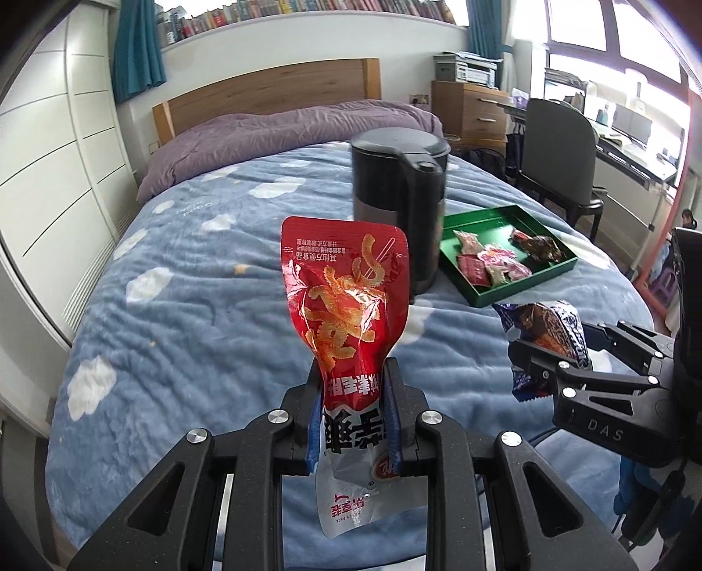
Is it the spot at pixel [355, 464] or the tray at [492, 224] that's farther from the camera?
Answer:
tray at [492, 224]
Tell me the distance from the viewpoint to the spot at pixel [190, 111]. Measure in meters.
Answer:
1.198
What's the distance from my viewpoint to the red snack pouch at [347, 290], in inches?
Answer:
4.7
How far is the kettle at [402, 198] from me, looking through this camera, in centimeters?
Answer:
29.8
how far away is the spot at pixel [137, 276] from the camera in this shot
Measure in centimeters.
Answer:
51.4
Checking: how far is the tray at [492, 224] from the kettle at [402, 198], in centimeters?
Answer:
36.9
